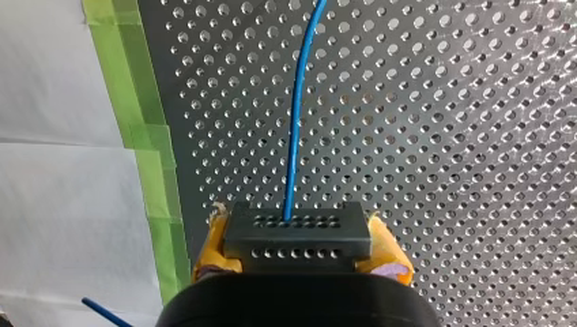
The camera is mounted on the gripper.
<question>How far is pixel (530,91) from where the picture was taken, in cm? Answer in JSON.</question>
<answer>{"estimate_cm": 34.4}</answer>
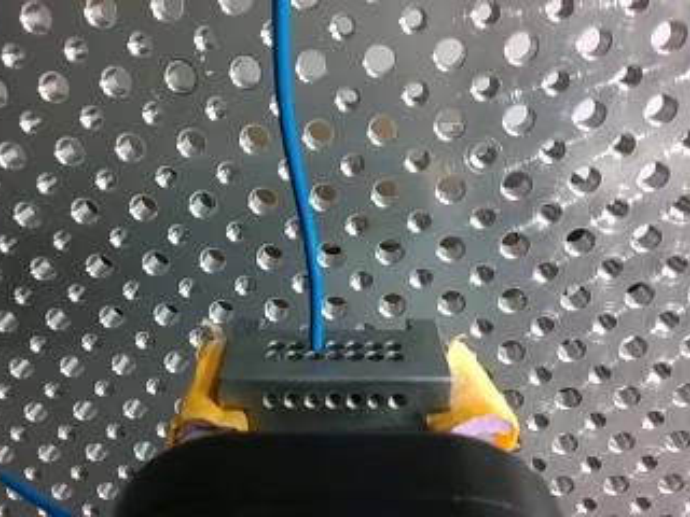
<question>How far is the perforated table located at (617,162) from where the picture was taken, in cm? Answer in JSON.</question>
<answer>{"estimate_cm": 20.1}</answer>
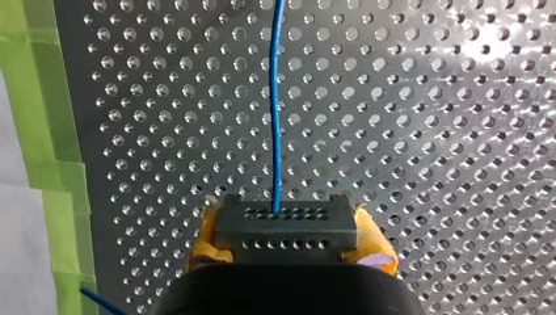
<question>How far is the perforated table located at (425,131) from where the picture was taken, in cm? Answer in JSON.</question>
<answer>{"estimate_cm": 29.3}</answer>
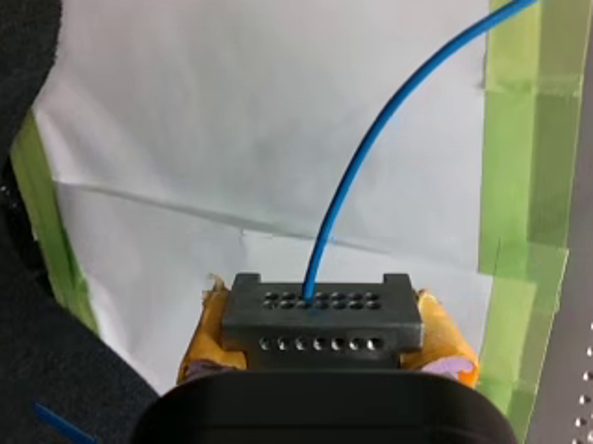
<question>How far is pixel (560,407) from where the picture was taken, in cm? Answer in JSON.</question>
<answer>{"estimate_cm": 37.7}</answer>
